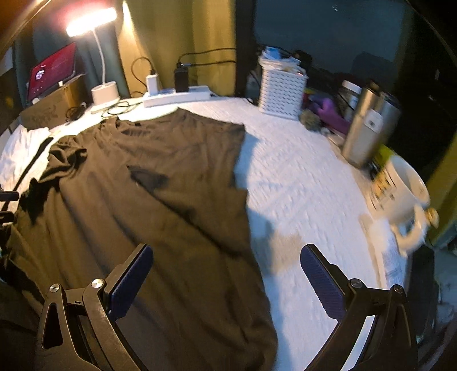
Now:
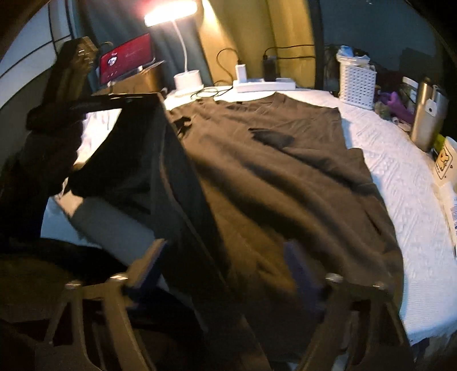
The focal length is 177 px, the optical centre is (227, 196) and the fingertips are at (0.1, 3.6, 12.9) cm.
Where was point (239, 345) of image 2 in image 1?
out of view
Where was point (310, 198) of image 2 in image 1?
[160, 264]
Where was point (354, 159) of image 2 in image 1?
[232, 205]
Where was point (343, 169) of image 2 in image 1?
[210, 223]
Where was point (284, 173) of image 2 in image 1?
[144, 229]
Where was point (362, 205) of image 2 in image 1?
[227, 272]
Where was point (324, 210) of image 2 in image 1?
[175, 279]
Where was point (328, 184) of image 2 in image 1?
[191, 241]
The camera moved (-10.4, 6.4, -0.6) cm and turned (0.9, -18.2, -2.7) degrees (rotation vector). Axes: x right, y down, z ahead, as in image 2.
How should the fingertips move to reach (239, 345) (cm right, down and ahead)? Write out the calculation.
Same point in image 1: out of view, so can't triangulate
Depth by eye ≈ 9.6 cm
Right of the camera ≈ 0.9 cm
Down from the camera ≈ 11.1 cm
From the fingertips = (right, down, depth) − fingertips = (0.9, 11.1, 9.6) − (0.1, 3.6, 12.9) = (0.8, 7.5, -3.3) cm
Between the fingers? no
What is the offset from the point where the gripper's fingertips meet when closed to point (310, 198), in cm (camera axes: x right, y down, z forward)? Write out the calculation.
Same point in image 1: (160, 264)
Lens distortion: too large to triangulate
Depth by eye ≈ 17.3 cm
Right of the camera ≈ 8.9 cm
Down from the camera ≈ 0.3 cm
From the fingertips = (right, down, depth) − fingertips = (8.9, 0.3, 17.3) − (0.1, 3.6, 12.9) = (8.8, -3.3, 4.4) cm
Between the fingers? no
